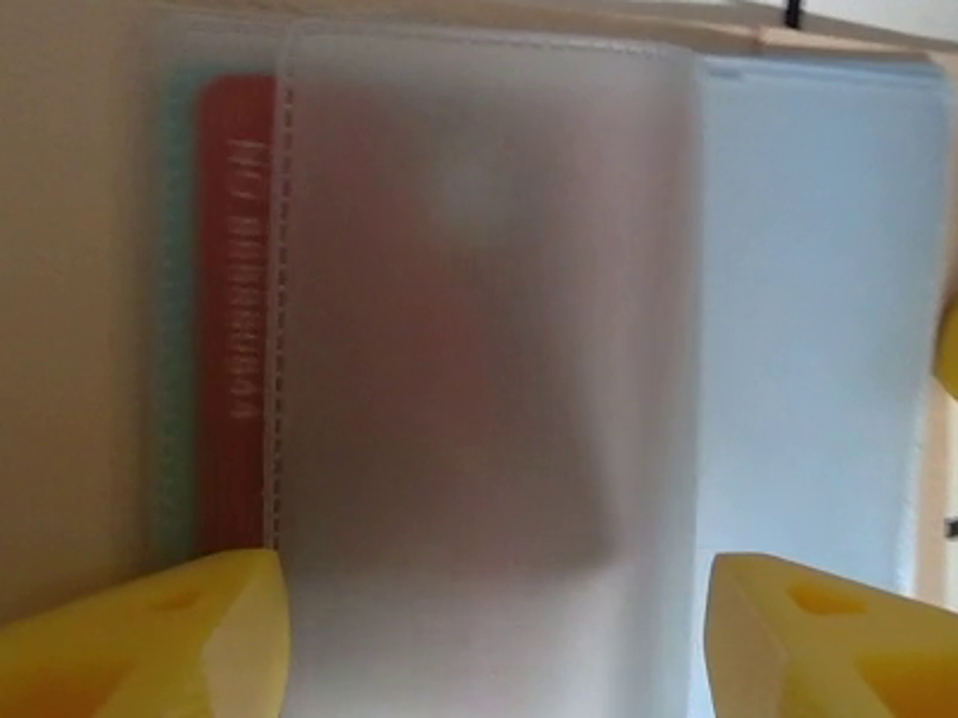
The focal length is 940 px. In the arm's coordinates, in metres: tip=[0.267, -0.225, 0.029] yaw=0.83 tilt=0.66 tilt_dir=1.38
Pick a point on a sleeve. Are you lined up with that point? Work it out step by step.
Sleeve: at (488, 391)
Spot straight below the gripper: (459, 567)
Offset right in the image ≈ 0.004 m
Offset up in the image ≈ 0.018 m
Image right, in the arm's axes = (cos(yaw), sin(yaw)) = (cos(0.83), sin(0.83)) = (0.675, 0.738)
Image up, in the arm's axes = (-sin(yaw), cos(yaw)) = (-0.738, 0.675)
Move = offset right × image right + offset up × image up = 0.004 × (0.675, 0.738) + 0.018 × (-0.738, 0.675) = (-0.011, 0.015) m
Target = tip + move = (0.267, -0.225) + (-0.011, 0.015) = (0.256, -0.210) m
Length of the move = √((-0.011)² + 0.015²) = 0.019 m
Lined up (within 0.02 m)? 0.019 < 0.02, so yes
